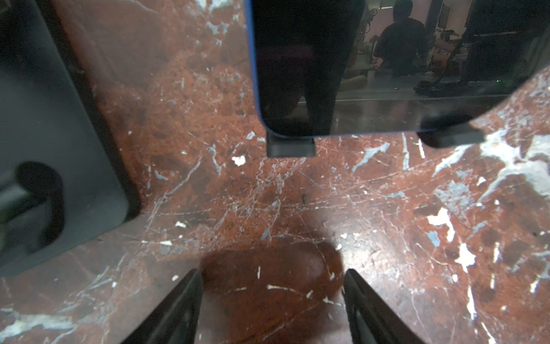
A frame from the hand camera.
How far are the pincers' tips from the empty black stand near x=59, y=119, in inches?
~4.8 in
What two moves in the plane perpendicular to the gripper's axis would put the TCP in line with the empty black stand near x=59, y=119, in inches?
3.8 in to the left / 2.7 in up
